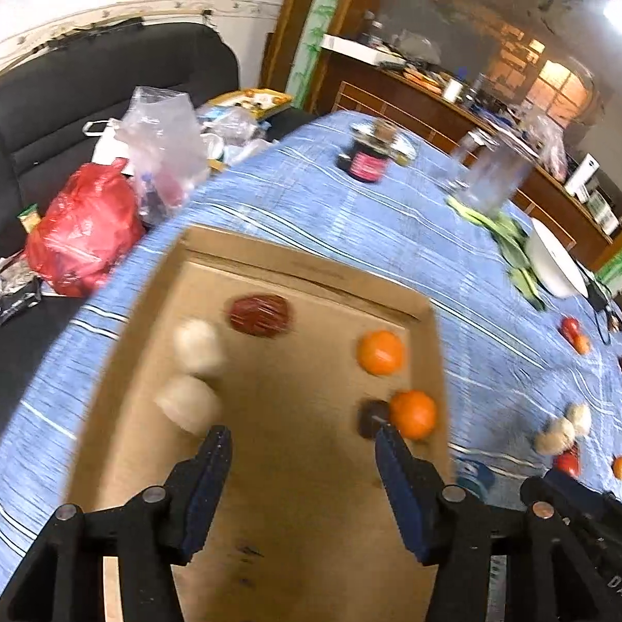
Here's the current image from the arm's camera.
Give an estimate of the overall length of the dark red date @ (x=260, y=315).
Answer:
43 millimeters.
dist the cardboard box @ (x=305, y=569) to the dark red date @ (x=260, y=315)?
Answer:
160 millimeters.
I'm curious how wide the dark red date @ (x=260, y=315) is.
Answer:
29 millimeters.
Which is nearer in depth, the small dark fruit @ (x=369, y=418) or the jar @ (x=368, y=160)?
Answer:
The small dark fruit.
For the red bag @ (x=82, y=227) and the dark red date @ (x=260, y=315), whose distance to the camera is larger?
Answer:
The red bag.
the depth at the cardboard box @ (x=305, y=569)?
Answer:
152 millimeters.
